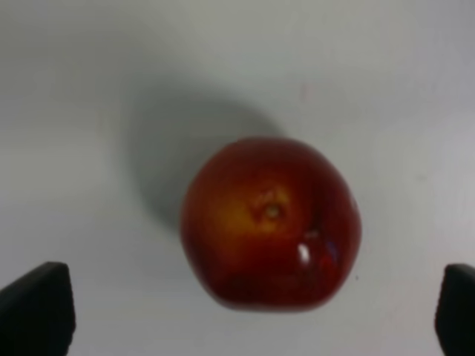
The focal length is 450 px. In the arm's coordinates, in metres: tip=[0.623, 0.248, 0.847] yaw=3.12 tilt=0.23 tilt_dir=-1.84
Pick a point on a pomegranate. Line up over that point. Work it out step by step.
Pomegranate: pixel (271, 222)
Spot straight below the gripper: (247, 258)
Error right in the image: about 0.008 m
Error up in the image: about 0.012 m
Image right, in the arm's axes = (cos(yaw), sin(yaw)) = (cos(3.12), sin(3.12)) = (-1.000, 0.022)
Image up, in the arm's axes = (-sin(yaw), cos(yaw)) = (-0.022, -1.000)
Move = error right * image right + error up * image up = 0.008 * (-1.000, 0.022) + 0.012 * (-0.022, -1.000) = (-0.008, -0.012) m
Goal = tip + move = (0.623, 0.248) + (-0.008, -0.012) = (0.615, 0.236) m
Distance to move = sqrt((-0.008)^2 + (-0.012)^2) = 0.014 m
Lined up already (within 0.02 m)? 0.014 < 0.02, so yes
